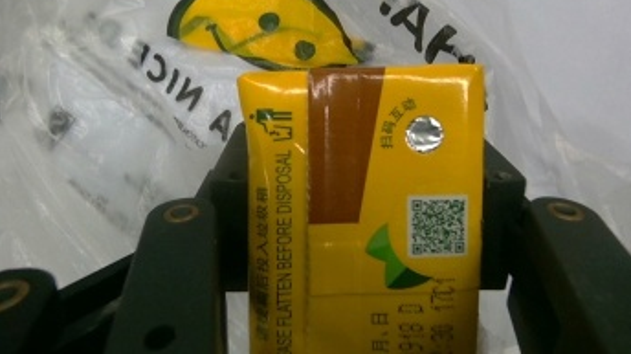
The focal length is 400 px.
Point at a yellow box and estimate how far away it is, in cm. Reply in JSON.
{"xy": [364, 134], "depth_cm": 7.3}
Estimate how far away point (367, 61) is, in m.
0.219
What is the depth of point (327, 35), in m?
0.223
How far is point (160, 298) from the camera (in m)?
0.053
